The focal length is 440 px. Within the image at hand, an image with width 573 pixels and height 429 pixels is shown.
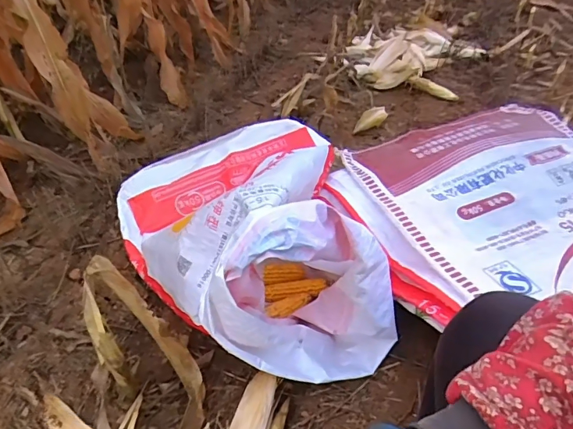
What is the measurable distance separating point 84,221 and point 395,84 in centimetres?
147.1

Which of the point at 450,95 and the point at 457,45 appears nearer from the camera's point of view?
the point at 450,95

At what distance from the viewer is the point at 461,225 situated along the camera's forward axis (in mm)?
855

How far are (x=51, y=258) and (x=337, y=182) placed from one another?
693 mm

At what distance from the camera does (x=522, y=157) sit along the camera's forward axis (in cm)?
98.5

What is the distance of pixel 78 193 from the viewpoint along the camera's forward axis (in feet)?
4.000

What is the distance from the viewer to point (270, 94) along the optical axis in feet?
5.847

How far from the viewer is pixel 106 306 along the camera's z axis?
93.2 cm

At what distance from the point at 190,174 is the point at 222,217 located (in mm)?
318

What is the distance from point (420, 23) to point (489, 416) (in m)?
2.601

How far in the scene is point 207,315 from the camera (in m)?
0.691

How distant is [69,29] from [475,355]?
201.8 cm

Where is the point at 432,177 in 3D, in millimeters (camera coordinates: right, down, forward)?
(314, -80, 946)

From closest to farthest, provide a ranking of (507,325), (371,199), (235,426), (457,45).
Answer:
(507,325), (235,426), (371,199), (457,45)

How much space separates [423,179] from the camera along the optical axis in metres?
0.943

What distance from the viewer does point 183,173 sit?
1006mm

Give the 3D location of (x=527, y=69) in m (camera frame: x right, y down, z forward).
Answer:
(1.255, -0.755, 2.285)

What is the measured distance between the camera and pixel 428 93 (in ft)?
6.234

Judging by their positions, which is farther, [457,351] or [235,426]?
[235,426]

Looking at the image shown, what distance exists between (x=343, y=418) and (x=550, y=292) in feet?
1.356

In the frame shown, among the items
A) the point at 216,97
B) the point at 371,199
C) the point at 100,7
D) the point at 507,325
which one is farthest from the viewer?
the point at 216,97

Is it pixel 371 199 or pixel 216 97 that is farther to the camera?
pixel 216 97

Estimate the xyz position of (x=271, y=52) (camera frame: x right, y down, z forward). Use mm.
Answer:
(-71, -753, 2038)
